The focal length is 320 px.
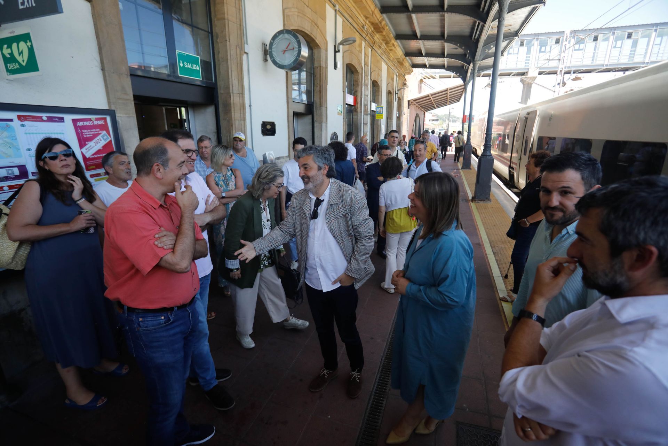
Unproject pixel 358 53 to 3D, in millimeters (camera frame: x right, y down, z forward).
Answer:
(983, -6893, 13000)

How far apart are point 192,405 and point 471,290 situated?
2.40 meters

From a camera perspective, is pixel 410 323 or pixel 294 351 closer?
pixel 410 323

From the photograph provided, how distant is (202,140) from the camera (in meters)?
4.54

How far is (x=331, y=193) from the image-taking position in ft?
8.11

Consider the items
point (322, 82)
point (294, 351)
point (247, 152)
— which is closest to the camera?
point (294, 351)

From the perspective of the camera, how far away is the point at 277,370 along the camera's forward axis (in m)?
3.04

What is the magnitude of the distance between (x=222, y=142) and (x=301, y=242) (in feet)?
14.5

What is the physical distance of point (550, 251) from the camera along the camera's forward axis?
6.08 ft

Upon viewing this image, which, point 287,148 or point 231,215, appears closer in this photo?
point 231,215

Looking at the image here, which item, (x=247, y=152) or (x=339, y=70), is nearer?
(x=247, y=152)

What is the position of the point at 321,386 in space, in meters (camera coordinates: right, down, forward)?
(-0.11, 1.43, 2.79)

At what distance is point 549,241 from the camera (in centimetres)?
203

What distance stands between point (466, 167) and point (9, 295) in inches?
742

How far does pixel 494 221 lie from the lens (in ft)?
25.7

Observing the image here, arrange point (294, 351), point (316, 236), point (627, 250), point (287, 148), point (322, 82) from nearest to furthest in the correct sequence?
point (627, 250) < point (316, 236) < point (294, 351) < point (287, 148) < point (322, 82)

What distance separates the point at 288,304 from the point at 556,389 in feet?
11.7

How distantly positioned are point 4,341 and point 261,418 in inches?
95.5

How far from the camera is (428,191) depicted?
6.48 ft

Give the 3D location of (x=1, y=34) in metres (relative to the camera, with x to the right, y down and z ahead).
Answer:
(-2.73, -1.54, 2.63)

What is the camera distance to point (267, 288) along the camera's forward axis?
340cm

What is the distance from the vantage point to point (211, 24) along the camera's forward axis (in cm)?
580

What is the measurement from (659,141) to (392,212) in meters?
3.21
